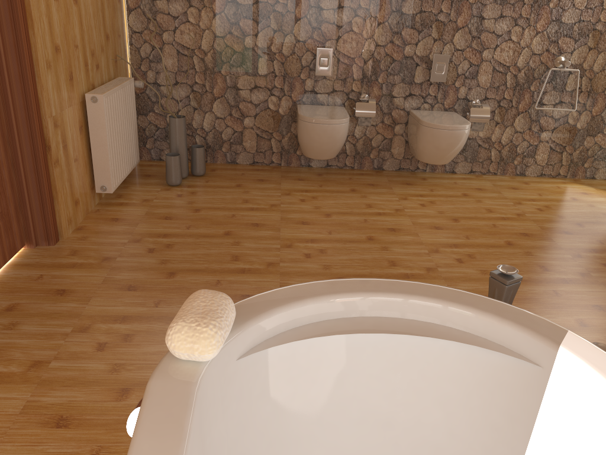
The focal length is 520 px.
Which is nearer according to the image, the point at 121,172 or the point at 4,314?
the point at 4,314

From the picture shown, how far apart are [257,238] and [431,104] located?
1.96 metres

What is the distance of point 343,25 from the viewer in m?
3.84

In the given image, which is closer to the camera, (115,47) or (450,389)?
(450,389)

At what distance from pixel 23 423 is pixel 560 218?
130 inches

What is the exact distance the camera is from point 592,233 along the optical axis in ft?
10.9

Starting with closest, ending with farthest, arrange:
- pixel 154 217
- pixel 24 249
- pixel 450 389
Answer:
pixel 450 389 < pixel 24 249 < pixel 154 217

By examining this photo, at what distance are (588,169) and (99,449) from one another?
424cm

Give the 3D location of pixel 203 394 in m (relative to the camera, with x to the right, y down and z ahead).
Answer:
(-0.17, 0.28, 0.88)

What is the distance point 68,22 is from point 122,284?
1450 mm

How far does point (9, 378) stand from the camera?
1.84 metres

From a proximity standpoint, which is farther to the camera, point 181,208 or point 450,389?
point 181,208

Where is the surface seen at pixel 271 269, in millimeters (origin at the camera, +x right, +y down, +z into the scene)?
(-161, 215, 2663)

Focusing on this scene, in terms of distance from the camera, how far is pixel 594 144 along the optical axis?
4.27 metres

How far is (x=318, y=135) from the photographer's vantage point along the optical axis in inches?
144

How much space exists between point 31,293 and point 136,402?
92cm

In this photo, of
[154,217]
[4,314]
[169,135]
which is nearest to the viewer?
[4,314]

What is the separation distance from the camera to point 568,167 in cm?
435

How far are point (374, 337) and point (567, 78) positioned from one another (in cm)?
371

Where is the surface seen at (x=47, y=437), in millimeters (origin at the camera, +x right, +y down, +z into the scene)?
(-781, 642, 1606)

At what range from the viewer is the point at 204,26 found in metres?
3.81

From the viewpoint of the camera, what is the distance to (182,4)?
3747mm

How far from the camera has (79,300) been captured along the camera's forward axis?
90.9 inches
